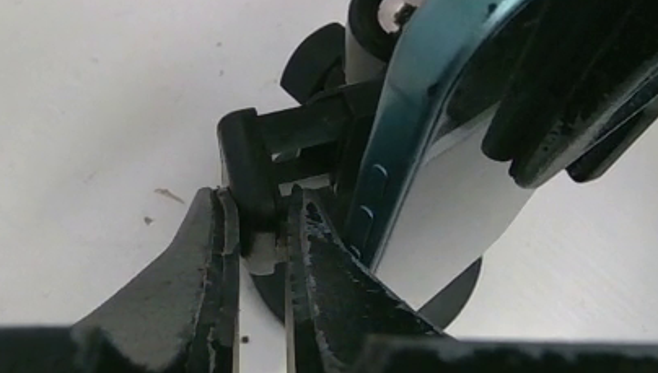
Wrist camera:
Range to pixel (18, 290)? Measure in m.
0.329 m
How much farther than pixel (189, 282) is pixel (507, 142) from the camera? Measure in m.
0.028 m
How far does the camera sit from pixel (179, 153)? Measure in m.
0.355 m
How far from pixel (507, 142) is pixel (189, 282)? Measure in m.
0.060 m
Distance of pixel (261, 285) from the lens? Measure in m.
0.337 m
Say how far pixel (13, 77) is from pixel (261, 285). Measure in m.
0.167 m
